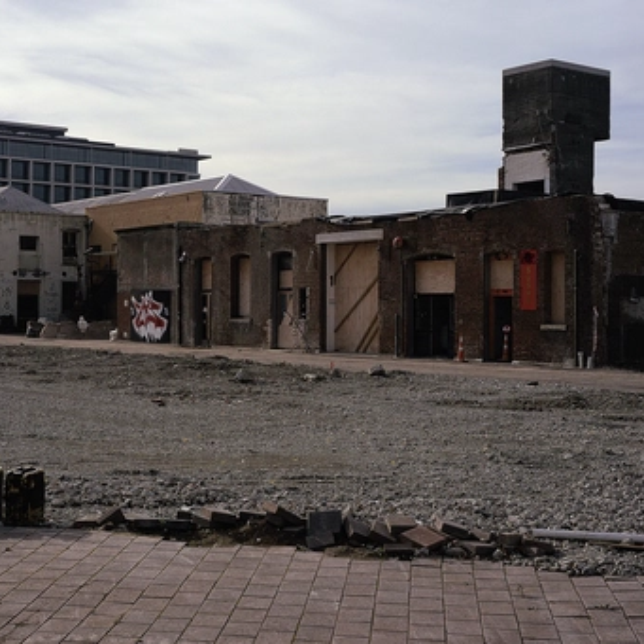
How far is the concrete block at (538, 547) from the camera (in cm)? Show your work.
Edges: (520, 546), (555, 551)
Physical size ≈ 21.2 cm
Size in pixels = √((555 − 520)² + (551 − 546)²) = 35 px
Focal length ≈ 1040 px
Depth = focal length × physical size ÷ size in pixels = 1040 × 21.2 ÷ 35 = 629.9 cm
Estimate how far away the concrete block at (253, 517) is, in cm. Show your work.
Edges: (238, 518), (266, 513)
Physical size ≈ 18.4 cm
Size in pixels = √((266 − 238)² + (518 − 513)²) = 28 px
Depth = focal length × physical size ÷ size in pixels = 1040 × 18.4 ÷ 28 = 683.4 cm
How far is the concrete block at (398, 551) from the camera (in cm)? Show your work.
Edges: (381, 551), (415, 551)
Physical size ≈ 20.4 cm
Size in pixels = 415 − 381 = 34 px
Depth = focal length × physical size ÷ size in pixels = 1040 × 20.4 ÷ 34 = 624.0 cm
